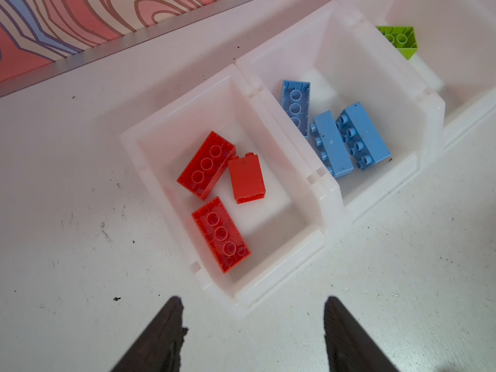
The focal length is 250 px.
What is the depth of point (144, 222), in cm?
27.6
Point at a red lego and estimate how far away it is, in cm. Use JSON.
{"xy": [230, 248], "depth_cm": 24.6}
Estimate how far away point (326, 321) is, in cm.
9.2
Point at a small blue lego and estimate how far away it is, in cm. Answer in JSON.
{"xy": [296, 90], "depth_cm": 28.3}
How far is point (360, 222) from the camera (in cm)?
27.4
